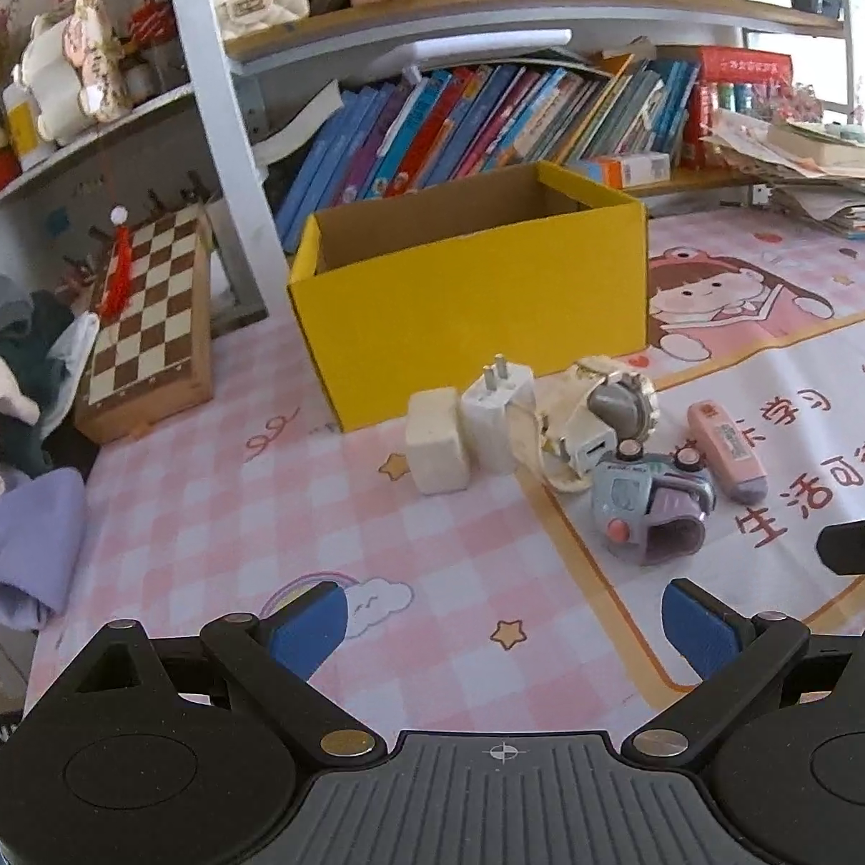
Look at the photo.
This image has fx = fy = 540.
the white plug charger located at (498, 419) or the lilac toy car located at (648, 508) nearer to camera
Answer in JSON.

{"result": "lilac toy car"}

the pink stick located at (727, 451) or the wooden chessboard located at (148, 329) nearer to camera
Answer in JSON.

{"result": "pink stick"}

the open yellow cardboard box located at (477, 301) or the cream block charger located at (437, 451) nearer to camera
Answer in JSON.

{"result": "cream block charger"}

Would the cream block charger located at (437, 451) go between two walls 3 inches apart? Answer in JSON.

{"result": true}

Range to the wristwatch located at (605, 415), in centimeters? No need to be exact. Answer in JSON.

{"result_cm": 30}

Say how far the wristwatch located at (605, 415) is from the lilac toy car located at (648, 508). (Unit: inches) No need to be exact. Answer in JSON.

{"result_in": 3}

